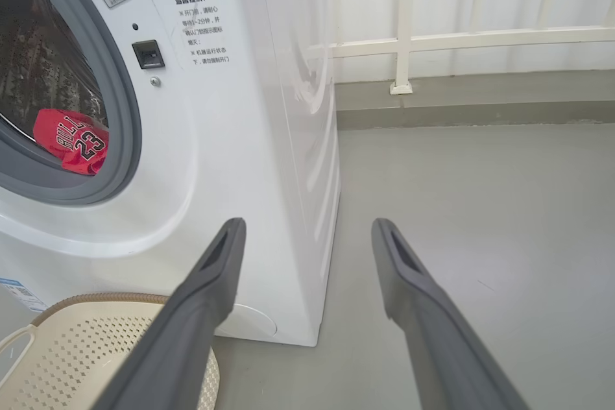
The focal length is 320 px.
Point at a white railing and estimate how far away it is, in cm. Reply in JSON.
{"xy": [551, 36], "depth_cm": 92.0}
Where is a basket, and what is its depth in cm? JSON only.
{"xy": [84, 333], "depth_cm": 50.6}
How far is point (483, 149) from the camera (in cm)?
87.5
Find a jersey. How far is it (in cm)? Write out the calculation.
Pixel: (69, 136)
Endpoints: (61, 165), (79, 113)
Size in pixels = √((79 - 61)² + (165 - 113)²) = 55 px
Actual size ≈ 7.6 cm
Distance from the camera = focal length · actual size / size in pixels = 320 · 7.6 / 55 = 44.2 cm
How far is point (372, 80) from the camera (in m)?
1.169
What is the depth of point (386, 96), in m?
1.074
